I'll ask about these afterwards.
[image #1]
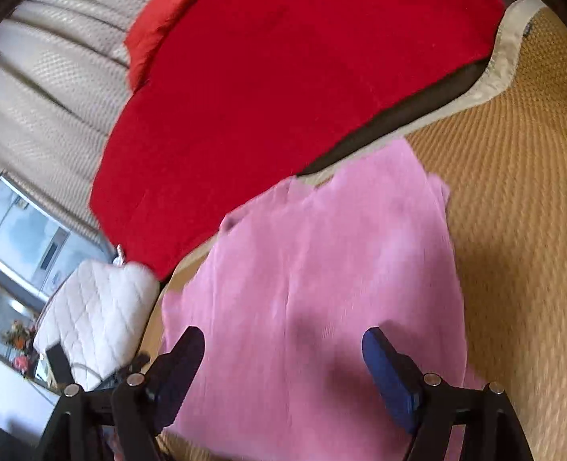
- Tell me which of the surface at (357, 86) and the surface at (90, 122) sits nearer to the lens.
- I'd say the surface at (357, 86).
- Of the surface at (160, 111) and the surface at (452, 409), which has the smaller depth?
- The surface at (452, 409) is nearer the lens.
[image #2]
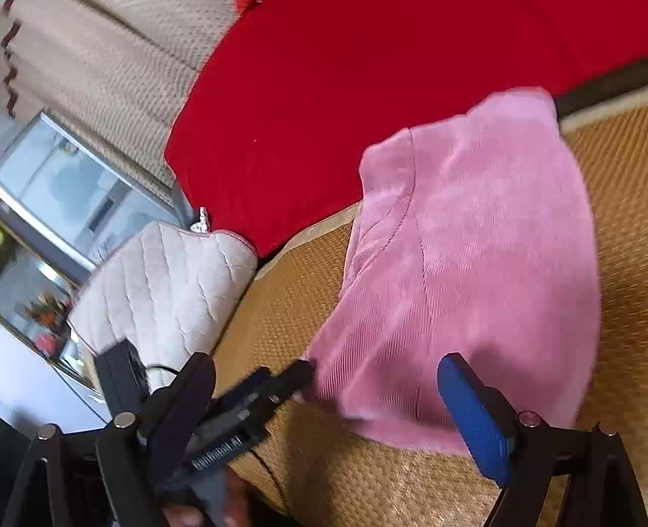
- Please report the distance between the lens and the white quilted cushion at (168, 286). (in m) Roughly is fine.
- 0.71 m or so.
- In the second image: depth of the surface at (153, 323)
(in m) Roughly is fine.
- Around 0.67 m.
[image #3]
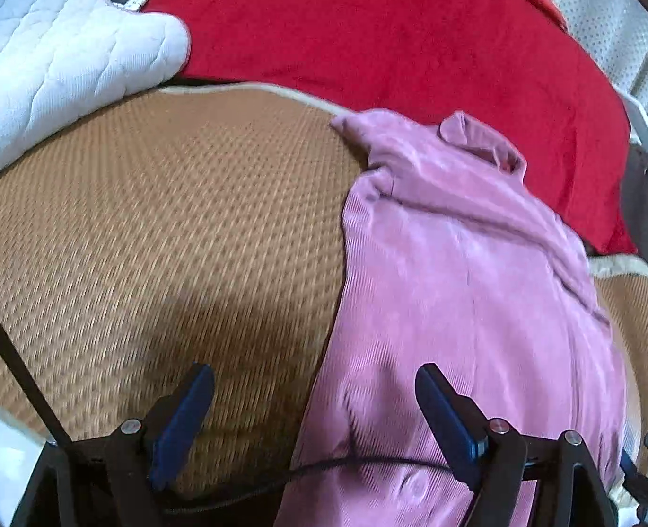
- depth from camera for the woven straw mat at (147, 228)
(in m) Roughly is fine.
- Depth: 0.18 m.
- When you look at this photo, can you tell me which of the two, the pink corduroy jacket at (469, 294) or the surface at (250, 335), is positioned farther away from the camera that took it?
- The pink corduroy jacket at (469, 294) is further.
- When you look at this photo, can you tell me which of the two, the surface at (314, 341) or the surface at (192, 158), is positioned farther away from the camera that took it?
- The surface at (192, 158), it's more distant.
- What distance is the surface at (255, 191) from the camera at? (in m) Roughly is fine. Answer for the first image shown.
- It's roughly 0.50 m from the lens.
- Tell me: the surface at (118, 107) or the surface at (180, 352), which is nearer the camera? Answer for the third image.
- That's the surface at (180, 352).
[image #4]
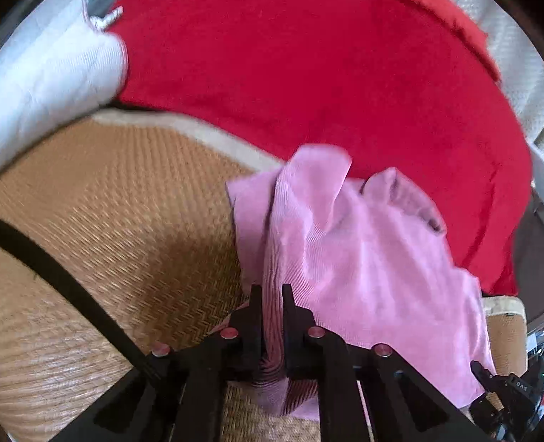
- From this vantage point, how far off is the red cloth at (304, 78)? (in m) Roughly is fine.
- The camera is 0.24 m from the red cloth at (304, 78).
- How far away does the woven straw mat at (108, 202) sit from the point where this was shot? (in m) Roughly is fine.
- It's about 0.15 m away.
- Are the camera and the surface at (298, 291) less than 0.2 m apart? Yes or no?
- Yes.
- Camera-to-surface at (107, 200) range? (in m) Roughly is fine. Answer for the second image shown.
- Close to 0.96 m.
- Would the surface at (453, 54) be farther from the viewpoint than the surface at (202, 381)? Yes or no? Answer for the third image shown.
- Yes.
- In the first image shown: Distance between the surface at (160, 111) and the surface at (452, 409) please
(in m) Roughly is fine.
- My estimate is 0.71 m.
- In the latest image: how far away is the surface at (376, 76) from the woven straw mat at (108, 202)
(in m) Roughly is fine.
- It comes to 0.34 m.
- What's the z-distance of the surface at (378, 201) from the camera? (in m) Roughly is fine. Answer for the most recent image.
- Its depth is about 0.26 m.
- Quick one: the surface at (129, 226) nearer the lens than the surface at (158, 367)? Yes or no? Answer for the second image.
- No.
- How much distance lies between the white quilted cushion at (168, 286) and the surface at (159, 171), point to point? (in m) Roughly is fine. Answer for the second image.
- Roughly 0.59 m in a straight line.
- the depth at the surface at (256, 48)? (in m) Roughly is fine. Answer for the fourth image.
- Depth: 0.23 m.
